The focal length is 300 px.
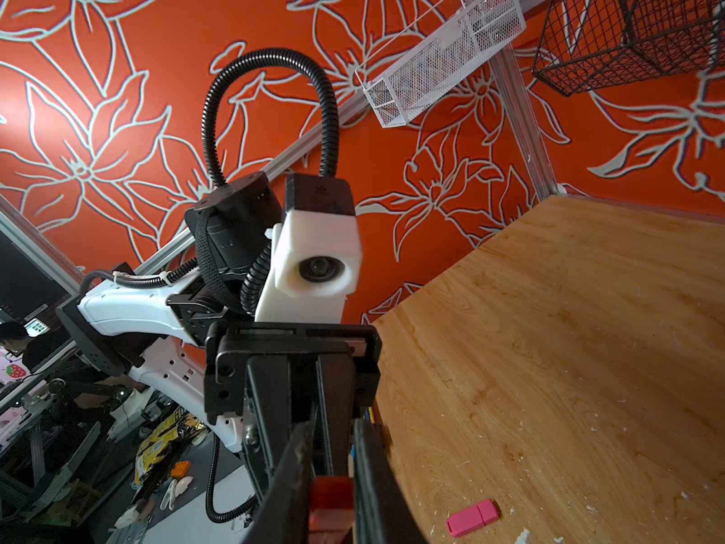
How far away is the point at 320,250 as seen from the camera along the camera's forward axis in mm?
135

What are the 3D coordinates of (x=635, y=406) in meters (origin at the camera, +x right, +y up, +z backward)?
(0.310, -0.143, -0.383)

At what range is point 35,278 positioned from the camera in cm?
67.7

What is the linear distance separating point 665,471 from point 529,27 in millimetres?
676

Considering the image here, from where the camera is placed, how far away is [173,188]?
2.030ft

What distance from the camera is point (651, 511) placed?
31.7cm

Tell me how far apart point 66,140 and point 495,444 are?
0.894 metres

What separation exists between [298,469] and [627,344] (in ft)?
1.707

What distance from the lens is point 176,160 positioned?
0.603m

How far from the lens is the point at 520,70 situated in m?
0.684

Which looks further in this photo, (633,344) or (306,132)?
(306,132)

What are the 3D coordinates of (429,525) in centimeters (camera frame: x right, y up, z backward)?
(8.1, -29.2, -39.3)

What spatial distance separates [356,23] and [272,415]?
2.303 feet

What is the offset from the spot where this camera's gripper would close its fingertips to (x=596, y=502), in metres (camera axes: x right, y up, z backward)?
(0.244, -0.169, -0.242)

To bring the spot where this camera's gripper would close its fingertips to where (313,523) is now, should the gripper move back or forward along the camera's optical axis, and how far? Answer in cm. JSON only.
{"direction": "back", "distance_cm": 3.4}

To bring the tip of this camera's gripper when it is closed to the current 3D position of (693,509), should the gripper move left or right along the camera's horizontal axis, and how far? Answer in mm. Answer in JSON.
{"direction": "right", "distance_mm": 301}

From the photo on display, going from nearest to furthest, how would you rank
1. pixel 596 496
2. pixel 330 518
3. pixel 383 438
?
1. pixel 330 518
2. pixel 596 496
3. pixel 383 438

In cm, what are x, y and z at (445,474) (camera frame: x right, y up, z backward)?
(10.9, -25.5, -42.9)

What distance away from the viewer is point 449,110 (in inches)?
28.02

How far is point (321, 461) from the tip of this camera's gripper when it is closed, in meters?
0.019

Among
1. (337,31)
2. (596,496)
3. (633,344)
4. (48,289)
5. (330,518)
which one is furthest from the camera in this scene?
(48,289)

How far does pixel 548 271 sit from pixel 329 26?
61.3cm

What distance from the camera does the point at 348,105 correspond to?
2.060ft

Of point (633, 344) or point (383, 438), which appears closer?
point (633, 344)

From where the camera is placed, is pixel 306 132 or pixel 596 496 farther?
pixel 306 132

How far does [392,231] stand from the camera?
77.6cm

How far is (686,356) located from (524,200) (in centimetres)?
51.5
